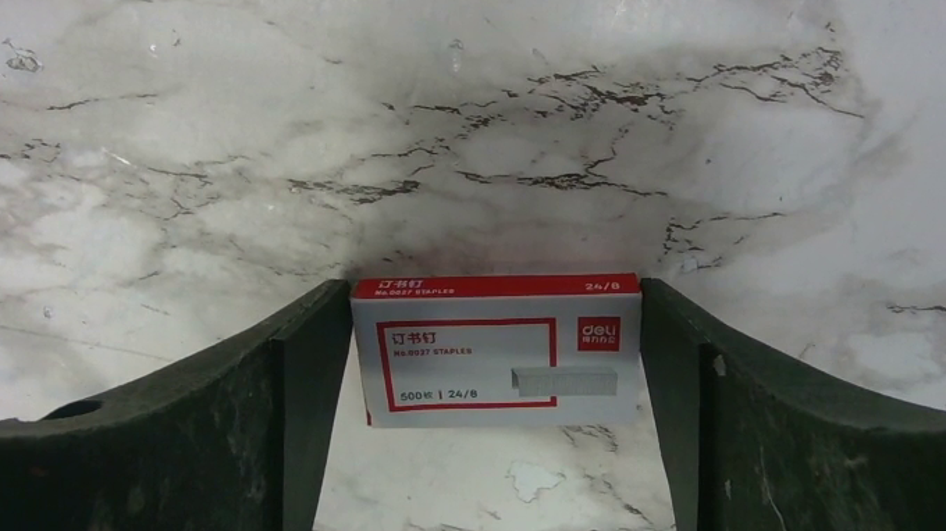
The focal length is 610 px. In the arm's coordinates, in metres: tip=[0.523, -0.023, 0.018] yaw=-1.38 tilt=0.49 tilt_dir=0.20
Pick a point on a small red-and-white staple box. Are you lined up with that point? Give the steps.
Small red-and-white staple box: at (487, 349)
Going straight down, the gripper lands at: (496, 290)
Offset right in the image ≈ -0.002 m
Offset up in the image ≈ -0.010 m
Image right, in the arm's axes = (cos(yaw), sin(yaw)) = (cos(-1.38), sin(-1.38)) = (0.190, -0.982)
Image up, in the arm's axes = (-sin(yaw), cos(yaw)) = (0.982, 0.190)
Move = offset right × image right + offset up × image up = -0.002 × (0.190, -0.982) + (-0.010) × (0.982, 0.190) = (-0.010, 0.000) m
Goal = tip + move = (0.523, -0.023) + (-0.010, 0.000) = (0.513, -0.023) m
Distance to move = √((-0.010)² + 0.000²) = 0.010 m
Lined up (within 0.02 m)? 0.010 < 0.02, so yes
